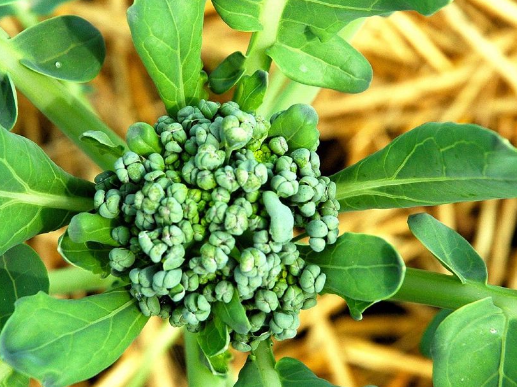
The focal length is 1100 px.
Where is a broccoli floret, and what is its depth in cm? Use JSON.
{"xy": [216, 220], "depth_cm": 27.7}
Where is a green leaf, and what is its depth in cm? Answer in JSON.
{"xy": [457, 169], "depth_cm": 27.2}
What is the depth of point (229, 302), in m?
0.281
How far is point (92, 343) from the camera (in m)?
0.277
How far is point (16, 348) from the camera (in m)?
0.262
